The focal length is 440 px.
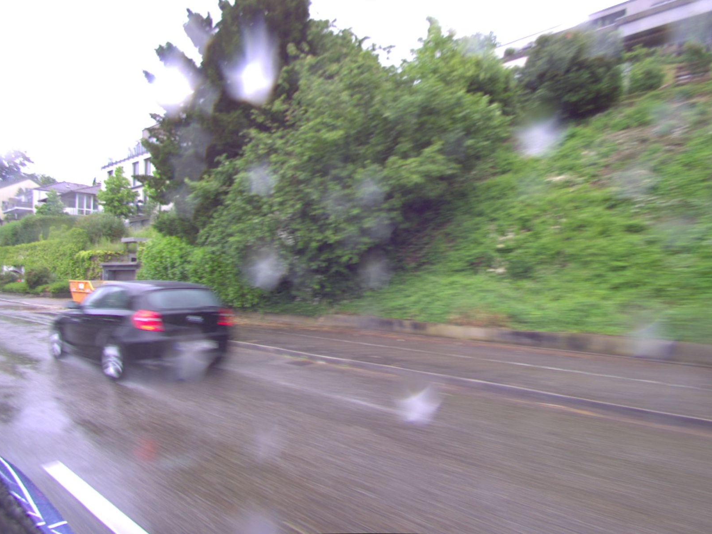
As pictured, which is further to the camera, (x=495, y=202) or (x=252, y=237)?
(x=495, y=202)

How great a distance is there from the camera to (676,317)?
7.16m

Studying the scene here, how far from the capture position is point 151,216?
37.6 metres

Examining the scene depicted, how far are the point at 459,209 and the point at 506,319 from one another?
23.9 ft

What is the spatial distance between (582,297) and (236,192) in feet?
31.4

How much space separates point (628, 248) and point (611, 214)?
1.90 meters

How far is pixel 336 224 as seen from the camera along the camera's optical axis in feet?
37.3

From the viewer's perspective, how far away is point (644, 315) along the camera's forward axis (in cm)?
859

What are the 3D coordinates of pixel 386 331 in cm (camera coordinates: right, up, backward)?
(77, -155, -1101)

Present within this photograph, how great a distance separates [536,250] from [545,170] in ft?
15.5

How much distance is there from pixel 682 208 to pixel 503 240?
443 centimetres

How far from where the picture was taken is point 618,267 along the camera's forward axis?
997cm

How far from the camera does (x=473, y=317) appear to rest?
9.47 metres

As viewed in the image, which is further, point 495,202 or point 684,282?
point 495,202

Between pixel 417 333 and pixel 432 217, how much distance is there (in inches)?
291

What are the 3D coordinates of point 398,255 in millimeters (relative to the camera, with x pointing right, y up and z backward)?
(1515, 404, -15517)

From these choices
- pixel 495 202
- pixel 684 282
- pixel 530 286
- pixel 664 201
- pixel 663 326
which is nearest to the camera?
pixel 663 326

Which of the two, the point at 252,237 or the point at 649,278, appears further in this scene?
the point at 252,237

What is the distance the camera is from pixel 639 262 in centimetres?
968

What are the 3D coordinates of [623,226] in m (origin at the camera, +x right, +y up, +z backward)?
(6.87, 1.02, -11.13)

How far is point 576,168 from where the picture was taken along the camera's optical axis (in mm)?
14453

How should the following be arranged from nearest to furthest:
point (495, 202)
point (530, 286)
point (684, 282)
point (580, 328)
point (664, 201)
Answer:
point (580, 328)
point (684, 282)
point (530, 286)
point (664, 201)
point (495, 202)

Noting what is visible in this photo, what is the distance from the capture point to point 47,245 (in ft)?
120
